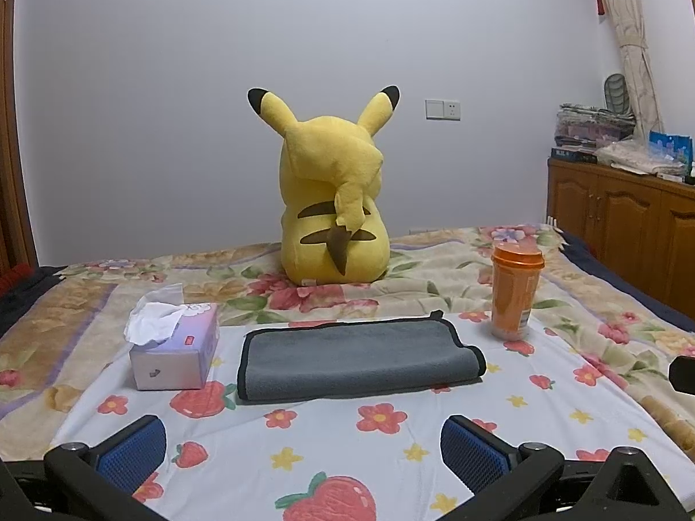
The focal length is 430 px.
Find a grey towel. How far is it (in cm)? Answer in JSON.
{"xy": [354, 359], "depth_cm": 53.1}
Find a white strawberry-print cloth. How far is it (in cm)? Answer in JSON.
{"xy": [360, 458], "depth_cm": 38.5}
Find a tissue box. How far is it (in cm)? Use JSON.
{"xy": [175, 347], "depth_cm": 49.1}
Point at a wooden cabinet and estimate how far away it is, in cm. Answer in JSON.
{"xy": [659, 244], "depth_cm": 113.9}
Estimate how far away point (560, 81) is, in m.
1.61
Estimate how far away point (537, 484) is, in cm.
7.4
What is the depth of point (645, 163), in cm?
117.4
